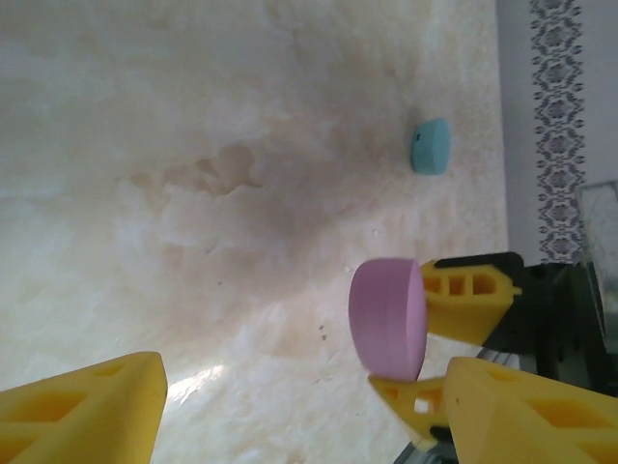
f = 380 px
1. Which is closer: the spot at pixel (323, 282), the spot at pixel (417, 54)?
Of the spot at pixel (323, 282) and the spot at pixel (417, 54), nearest the camera position is the spot at pixel (323, 282).
2. How far from the camera would you say the spot at pixel (498, 115) is, in centimeters?
The camera sees the spot at pixel (498, 115) at a depth of 62.1 centimeters.
3. Let me check the distance from the spot at pixel (365, 190) to the spot at pixel (498, 115). (in centimeters)
Going straight from the spot at pixel (365, 190) to the spot at pixel (498, 115) covers 43.7 centimeters.
4. So which is further, the spot at pixel (347, 284) or the spot at pixel (19, 222)?
Between the spot at pixel (347, 284) and the spot at pixel (19, 222), the greater distance from the camera belongs to the spot at pixel (347, 284).
